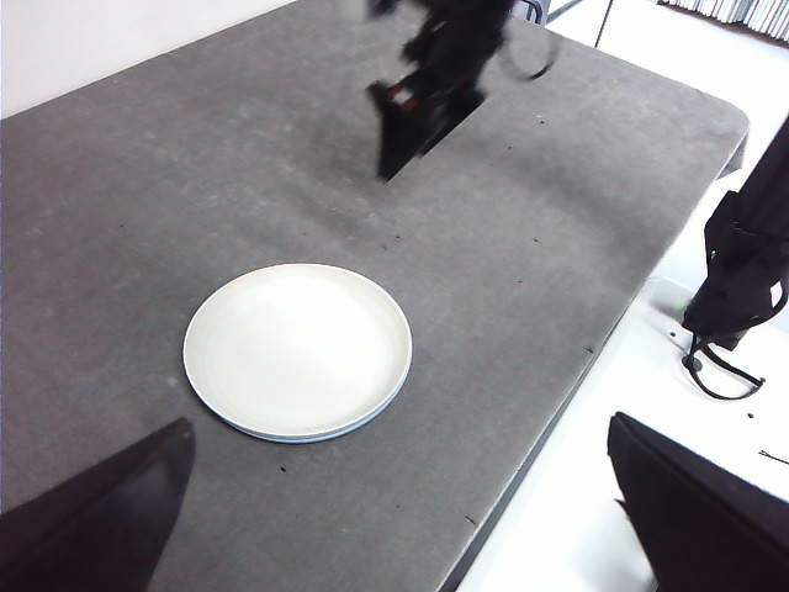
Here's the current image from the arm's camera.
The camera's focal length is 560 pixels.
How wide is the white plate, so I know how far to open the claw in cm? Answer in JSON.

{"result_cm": 21.1}

